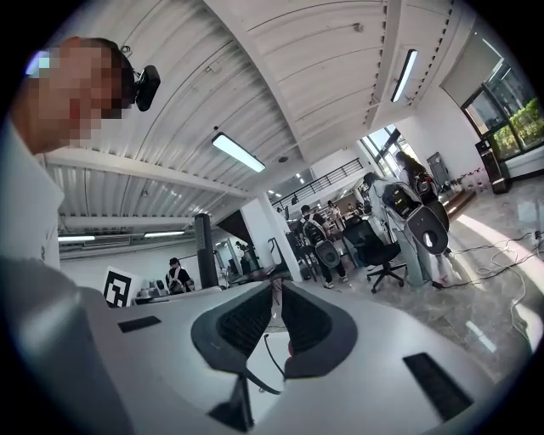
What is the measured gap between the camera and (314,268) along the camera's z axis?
122.91 inches

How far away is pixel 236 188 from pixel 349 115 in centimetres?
316.1

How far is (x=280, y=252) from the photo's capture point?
376.0cm

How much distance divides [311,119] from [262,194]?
218.6cm

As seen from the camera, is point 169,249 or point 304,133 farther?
point 169,249

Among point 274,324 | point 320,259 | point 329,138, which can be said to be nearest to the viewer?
point 274,324

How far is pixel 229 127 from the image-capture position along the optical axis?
1.495 m

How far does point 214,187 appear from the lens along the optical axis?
2.481 meters

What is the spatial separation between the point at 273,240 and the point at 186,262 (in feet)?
8.164

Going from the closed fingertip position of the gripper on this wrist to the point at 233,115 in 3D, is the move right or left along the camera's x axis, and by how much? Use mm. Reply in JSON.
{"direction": "left", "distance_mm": 537}

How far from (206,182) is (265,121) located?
1.568 meters

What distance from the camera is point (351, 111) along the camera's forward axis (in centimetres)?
192.6

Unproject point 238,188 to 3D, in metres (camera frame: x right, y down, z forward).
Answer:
(-0.982, -0.863, 3.288)

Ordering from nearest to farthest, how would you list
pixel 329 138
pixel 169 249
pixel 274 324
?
pixel 274 324
pixel 329 138
pixel 169 249

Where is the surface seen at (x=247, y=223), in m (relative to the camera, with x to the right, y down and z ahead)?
(-0.860, 0.080, 3.949)

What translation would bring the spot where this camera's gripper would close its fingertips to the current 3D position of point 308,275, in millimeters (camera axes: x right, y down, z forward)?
(845, 1359, 2967)

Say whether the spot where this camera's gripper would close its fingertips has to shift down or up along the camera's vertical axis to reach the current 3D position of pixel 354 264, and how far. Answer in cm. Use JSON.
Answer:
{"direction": "down", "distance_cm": 87.0}

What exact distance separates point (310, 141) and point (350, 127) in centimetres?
114.4

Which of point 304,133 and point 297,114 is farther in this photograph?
point 304,133

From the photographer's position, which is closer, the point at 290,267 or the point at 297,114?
the point at 297,114

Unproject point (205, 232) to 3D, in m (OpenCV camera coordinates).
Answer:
(-0.121, 0.021, 0.205)

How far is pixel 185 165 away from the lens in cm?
176.6

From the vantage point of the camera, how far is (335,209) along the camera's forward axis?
16.673 feet

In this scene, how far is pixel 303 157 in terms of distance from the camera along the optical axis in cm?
273.4

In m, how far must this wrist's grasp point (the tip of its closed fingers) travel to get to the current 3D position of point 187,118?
1.886

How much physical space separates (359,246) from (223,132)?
2.385 m

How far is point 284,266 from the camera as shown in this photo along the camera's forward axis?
11.930ft
